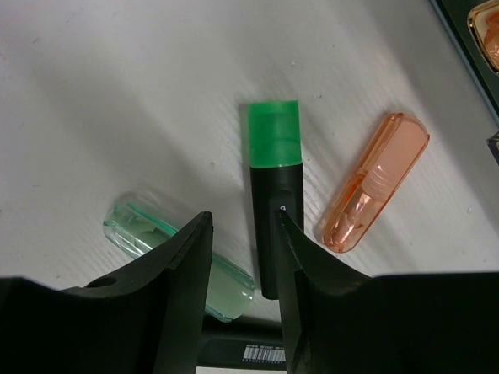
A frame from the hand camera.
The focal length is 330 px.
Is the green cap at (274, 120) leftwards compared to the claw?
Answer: No
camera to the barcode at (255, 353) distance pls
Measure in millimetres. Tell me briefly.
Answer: Depth: 177 millimetres.
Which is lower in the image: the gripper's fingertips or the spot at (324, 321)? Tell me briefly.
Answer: The spot at (324, 321) is lower in the image.
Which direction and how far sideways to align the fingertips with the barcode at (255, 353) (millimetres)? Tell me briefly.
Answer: 6 millimetres to the right, more or less.
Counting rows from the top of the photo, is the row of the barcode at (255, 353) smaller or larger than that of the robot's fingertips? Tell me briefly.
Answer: The row number is larger for the barcode at (255, 353).
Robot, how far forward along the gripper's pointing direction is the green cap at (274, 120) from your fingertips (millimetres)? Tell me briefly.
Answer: Approx. 41 millimetres.
